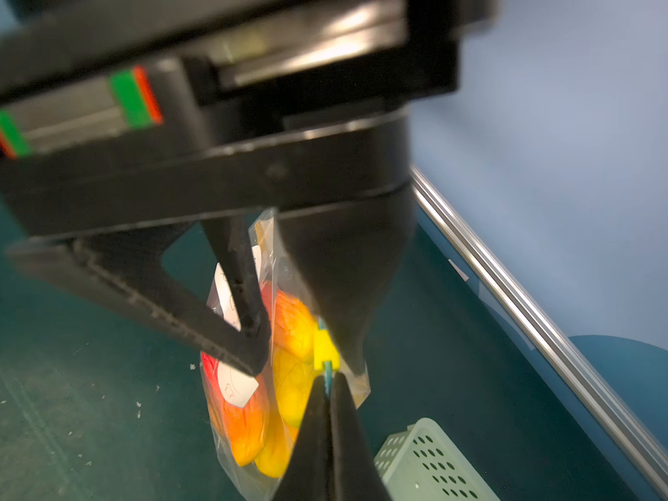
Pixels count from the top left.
sensor-to-spot at pixel (519, 99) distance: 38.9 centimeters
distance from camera to the spot at pixel (575, 460): 42.9 centimeters
further back: the spot at pixel (525, 133) or the spot at pixel (622, 51): the spot at pixel (525, 133)
